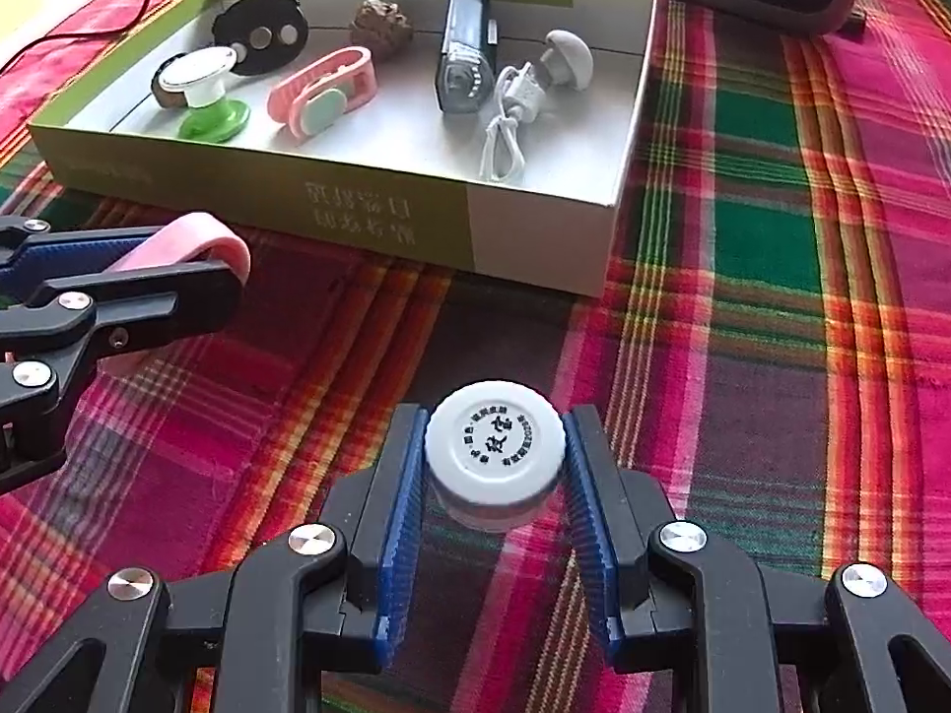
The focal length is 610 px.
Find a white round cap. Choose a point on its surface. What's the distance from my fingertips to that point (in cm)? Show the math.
Where the fingertips would meet: at (492, 439), depth ≈ 12.9 cm
White round cap: at (495, 438), depth ≈ 11.2 cm
Ahead = object depth - fingertip depth = 11.2 - 12.9 = -1.7 cm
Right of the fingertips ≈ 0.0 cm
Down from the fingertips ≈ -0.5 cm
Total distance = √(ahead² + right² + down²) = √((-1.7)² + 0.0² + (-0.5)²) = 1.8 cm
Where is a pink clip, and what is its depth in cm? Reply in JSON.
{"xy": [331, 88], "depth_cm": 23.0}
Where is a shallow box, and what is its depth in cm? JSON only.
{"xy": [391, 181], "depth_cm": 16.0}
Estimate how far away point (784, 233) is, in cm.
18.7
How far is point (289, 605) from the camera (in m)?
0.066
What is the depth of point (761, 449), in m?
0.139
